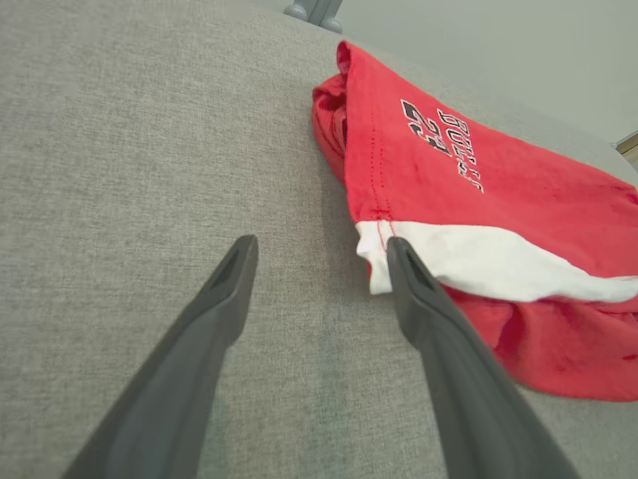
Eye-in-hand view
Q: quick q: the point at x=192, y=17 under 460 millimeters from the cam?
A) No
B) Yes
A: B) Yes
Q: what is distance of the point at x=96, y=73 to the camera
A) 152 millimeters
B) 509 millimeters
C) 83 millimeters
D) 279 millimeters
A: A) 152 millimeters
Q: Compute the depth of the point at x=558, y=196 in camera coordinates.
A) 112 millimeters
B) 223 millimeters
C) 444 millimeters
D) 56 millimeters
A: B) 223 millimeters
